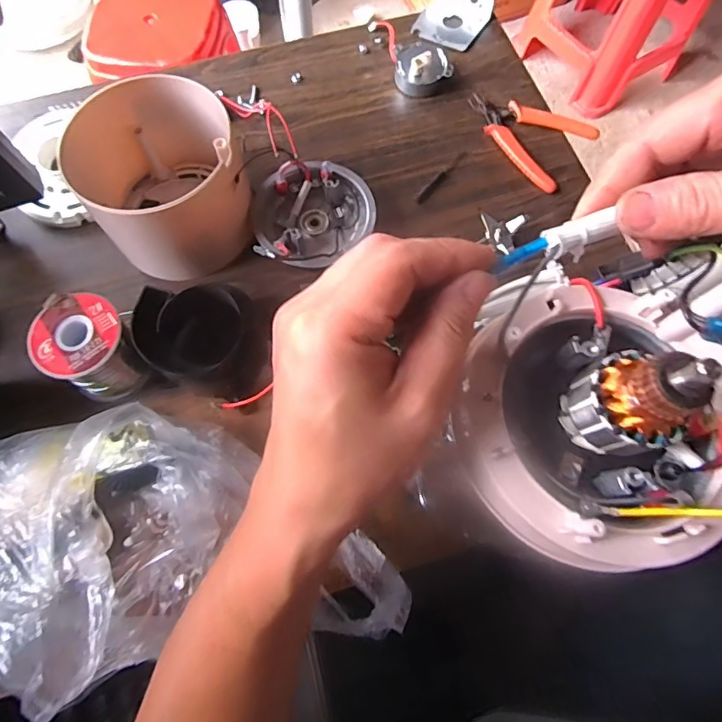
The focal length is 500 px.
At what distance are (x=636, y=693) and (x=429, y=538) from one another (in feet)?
1.29

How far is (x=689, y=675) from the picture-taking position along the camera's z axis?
56.9cm

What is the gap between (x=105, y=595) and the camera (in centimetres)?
28.6

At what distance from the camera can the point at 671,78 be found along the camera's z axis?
4.726 feet

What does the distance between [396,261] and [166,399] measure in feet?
0.90

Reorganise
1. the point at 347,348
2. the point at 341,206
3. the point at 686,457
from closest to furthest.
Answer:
the point at 347,348, the point at 686,457, the point at 341,206

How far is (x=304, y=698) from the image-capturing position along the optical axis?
1.394ft

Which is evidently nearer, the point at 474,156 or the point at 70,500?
the point at 70,500

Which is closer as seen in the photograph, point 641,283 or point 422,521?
point 641,283

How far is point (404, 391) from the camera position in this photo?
18.4 centimetres

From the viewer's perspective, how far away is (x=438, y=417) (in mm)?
188

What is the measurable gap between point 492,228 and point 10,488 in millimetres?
404

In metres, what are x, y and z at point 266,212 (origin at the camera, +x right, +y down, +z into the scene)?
(-0.082, -0.129, 0.418)

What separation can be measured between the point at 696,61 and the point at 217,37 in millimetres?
1436

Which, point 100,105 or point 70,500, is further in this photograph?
point 100,105

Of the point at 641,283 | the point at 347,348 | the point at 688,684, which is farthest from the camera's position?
the point at 688,684

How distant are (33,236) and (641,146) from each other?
46.7 centimetres

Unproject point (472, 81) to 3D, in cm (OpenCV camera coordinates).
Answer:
(11.6, -29.0, 50.0)

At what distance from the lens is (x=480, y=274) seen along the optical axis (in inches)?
7.82

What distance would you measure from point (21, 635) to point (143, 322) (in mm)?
187

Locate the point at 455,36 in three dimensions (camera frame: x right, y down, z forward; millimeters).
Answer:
(101, -349, 512)

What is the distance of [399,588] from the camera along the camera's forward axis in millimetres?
350

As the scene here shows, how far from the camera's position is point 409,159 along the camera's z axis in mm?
469
